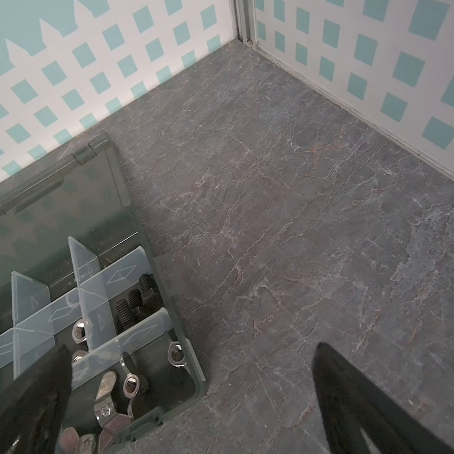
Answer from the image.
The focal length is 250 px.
<question>The gripper needs to line up with the dark grey organizer box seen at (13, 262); what side-to-side move does that take (millimetres)? A rough figure will do. Answer in a sentence.</question>
<answer>Laterally, the dark grey organizer box lies away from the gripper tips by 261 millimeters to the left.</answer>
<question>How far does the camera sit from the dark grey organizer box (millimetres)? A rough figure will do. Answer in a sentence.</question>
<answer>The z-distance from the camera to the dark grey organizer box is 376 millimeters.</answer>
